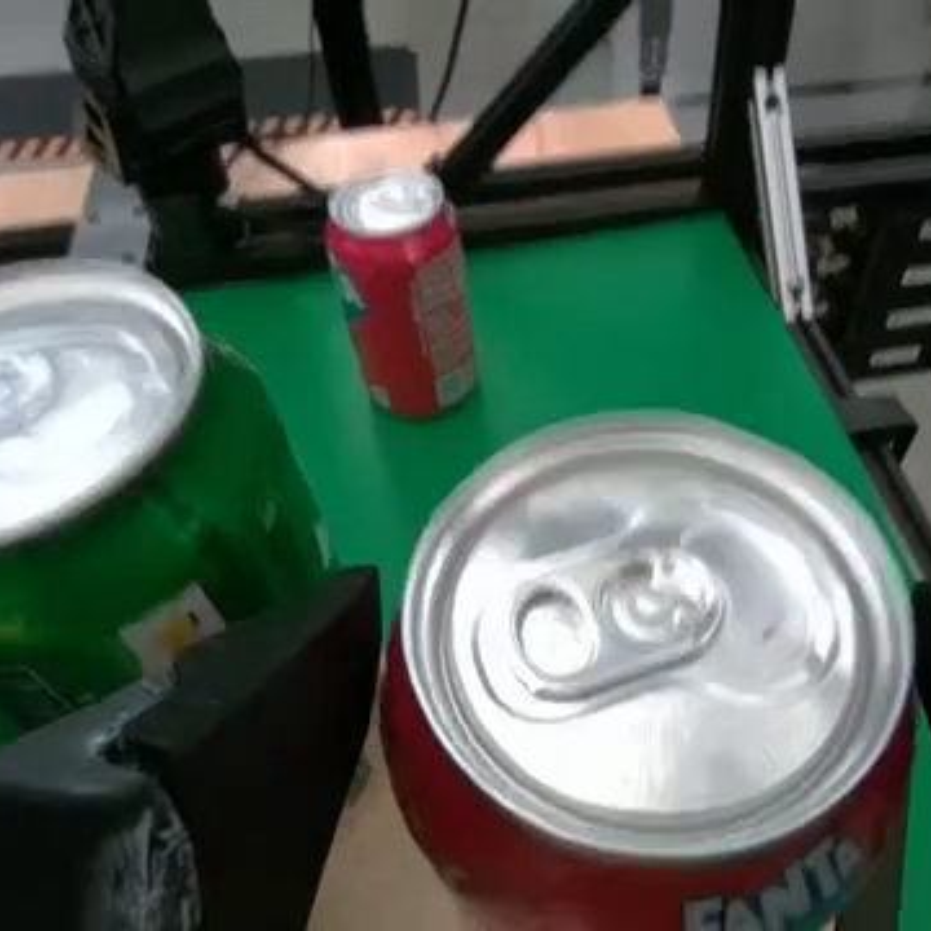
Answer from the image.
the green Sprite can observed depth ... 4.0 in.
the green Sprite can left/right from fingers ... Left: 2.9 in.
